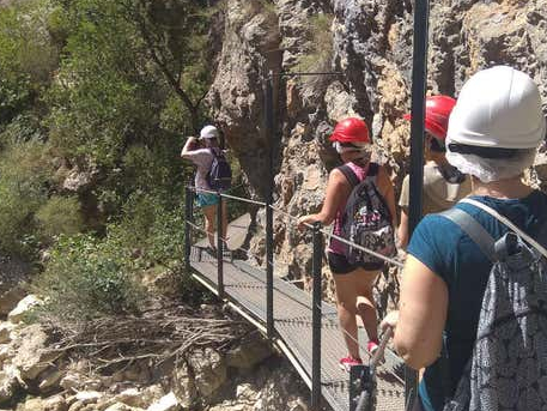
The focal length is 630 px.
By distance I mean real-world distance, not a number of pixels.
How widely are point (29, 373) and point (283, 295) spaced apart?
4.63 m

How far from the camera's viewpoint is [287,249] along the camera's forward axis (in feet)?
28.7

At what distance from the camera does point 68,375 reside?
916 centimetres

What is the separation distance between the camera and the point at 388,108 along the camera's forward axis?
20.8 feet

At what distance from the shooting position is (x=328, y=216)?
11.9 feet

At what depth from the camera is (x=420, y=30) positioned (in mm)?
2078

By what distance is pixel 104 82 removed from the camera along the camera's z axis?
42.5 feet

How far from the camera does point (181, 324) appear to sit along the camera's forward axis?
356 inches

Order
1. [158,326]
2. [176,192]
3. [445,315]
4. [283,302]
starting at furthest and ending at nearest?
[176,192]
[158,326]
[283,302]
[445,315]

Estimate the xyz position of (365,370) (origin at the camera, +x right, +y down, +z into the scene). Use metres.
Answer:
(0.27, 0.49, 1.84)

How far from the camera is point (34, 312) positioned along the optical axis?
10.1 metres

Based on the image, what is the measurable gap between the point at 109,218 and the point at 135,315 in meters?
4.07

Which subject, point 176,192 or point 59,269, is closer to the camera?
point 59,269

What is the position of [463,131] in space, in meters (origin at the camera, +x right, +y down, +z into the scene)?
(0.45, -0.17, 1.48)

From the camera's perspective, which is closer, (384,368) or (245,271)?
(384,368)

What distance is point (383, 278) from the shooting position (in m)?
6.15

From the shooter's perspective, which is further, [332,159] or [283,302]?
[332,159]

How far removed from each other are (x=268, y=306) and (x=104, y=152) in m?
8.88

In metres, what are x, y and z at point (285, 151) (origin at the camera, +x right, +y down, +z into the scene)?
(0.18, -0.78, 9.21)

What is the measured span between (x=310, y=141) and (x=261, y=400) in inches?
137

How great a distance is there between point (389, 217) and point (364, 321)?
79 centimetres

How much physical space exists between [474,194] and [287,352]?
12.6ft

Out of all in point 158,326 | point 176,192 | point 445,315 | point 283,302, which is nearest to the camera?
point 445,315
